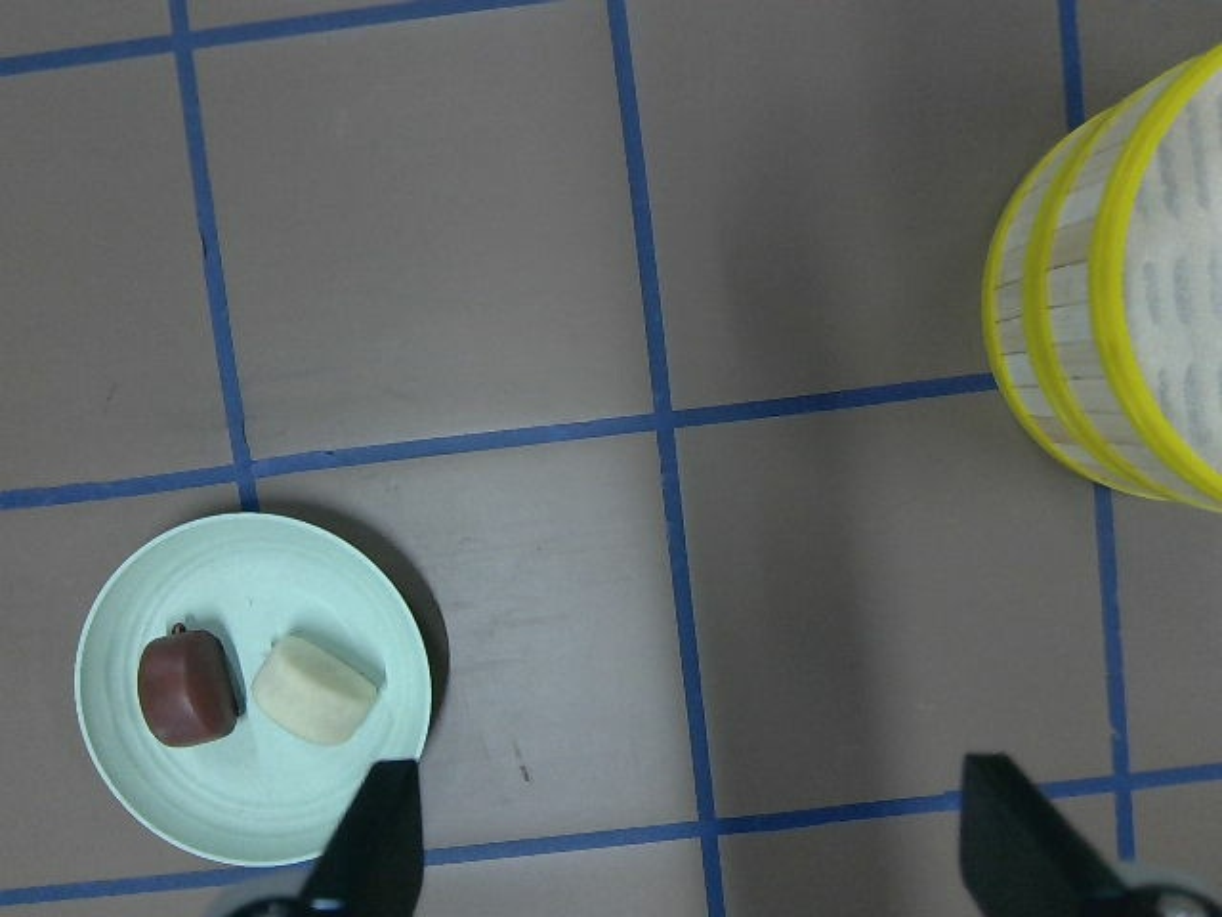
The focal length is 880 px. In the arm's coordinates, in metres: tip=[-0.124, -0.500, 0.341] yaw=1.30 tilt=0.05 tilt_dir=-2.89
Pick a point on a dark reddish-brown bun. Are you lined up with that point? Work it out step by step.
Dark reddish-brown bun: at (188, 690)
Spot straight below the gripper: (653, 524)
Error right in the image ≈ -0.251 m
Error up in the image ≈ -0.082 m
Image right, in the arm's axes = (cos(yaw), sin(yaw)) = (cos(1.30), sin(1.30)) = (0.267, 0.964)
Image up, in the arm's axes = (-sin(yaw), cos(yaw)) = (-0.964, 0.267)
Move = error right × image right + error up × image up = -0.251 × (0.267, 0.964) + (-0.082) × (-0.964, 0.267) = (0.012, -0.264) m
New position = tip + move = (-0.124, -0.500) + (0.012, -0.264) = (-0.112, -0.764) m
Length of the move = √(0.012² + (-0.264)²) = 0.264 m
Lined up (within 0.02 m)? 0.264 ≥ 0.02, so no
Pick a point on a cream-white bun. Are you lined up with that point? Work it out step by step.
Cream-white bun: at (319, 690)
Spot straight below the gripper: (653, 524)
Error right in the image ≈ -0.180 m
Error up in the image ≈ -0.083 m
Image right, in the arm's axes = (cos(yaw), sin(yaw)) = (cos(1.30), sin(1.30)) = (0.267, 0.964)
Image up, in the arm's axes = (-sin(yaw), cos(yaw)) = (-0.964, 0.267)
Move = error right × image right + error up × image up = -0.180 × (0.267, 0.964) + (-0.083) × (-0.964, 0.267) = (0.032, -0.196) m
New position = tip + move = (-0.124, -0.500) + (0.032, -0.196) = (-0.092, -0.696) m
Length of the move = √(0.032² + (-0.196)²) = 0.199 m
Lined up (within 0.02 m)? 0.199 ≥ 0.02, so no
